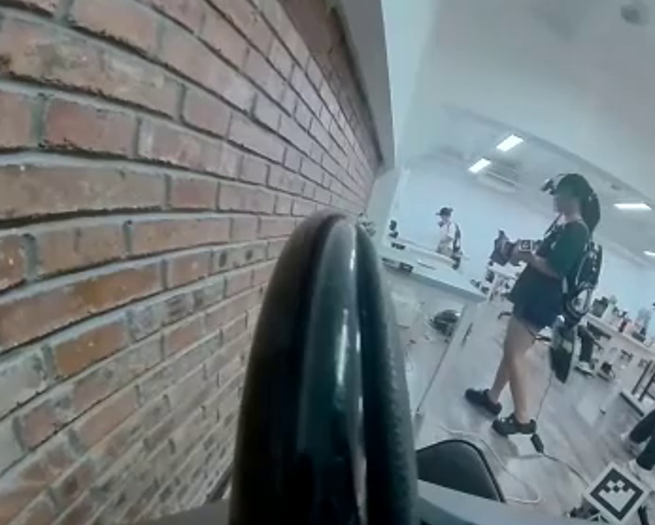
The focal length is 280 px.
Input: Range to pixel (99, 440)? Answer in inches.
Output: 11.1 in
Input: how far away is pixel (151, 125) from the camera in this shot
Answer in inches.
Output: 12.6 in
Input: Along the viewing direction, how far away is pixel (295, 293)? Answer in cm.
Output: 7.5 cm
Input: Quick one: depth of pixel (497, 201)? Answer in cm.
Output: 470.8 cm
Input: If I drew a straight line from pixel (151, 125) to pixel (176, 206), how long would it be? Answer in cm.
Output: 11.8 cm
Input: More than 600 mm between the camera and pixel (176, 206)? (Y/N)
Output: N
